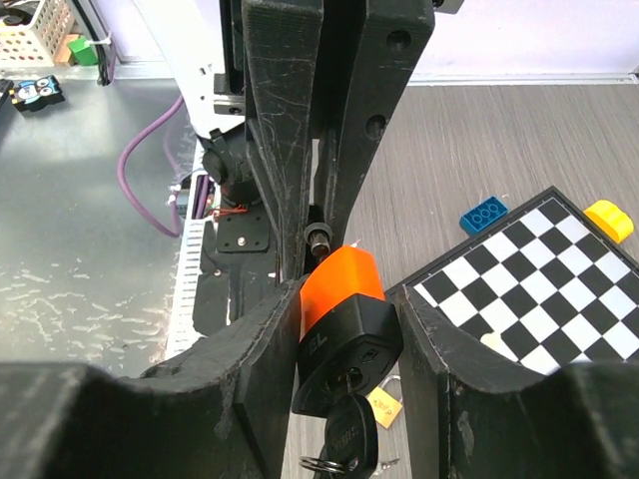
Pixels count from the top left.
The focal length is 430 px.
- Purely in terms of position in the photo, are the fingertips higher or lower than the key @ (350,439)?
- Higher.
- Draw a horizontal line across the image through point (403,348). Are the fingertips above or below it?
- Above.
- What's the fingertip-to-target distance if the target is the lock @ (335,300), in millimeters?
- 16 mm.
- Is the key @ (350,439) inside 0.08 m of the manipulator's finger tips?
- Yep.
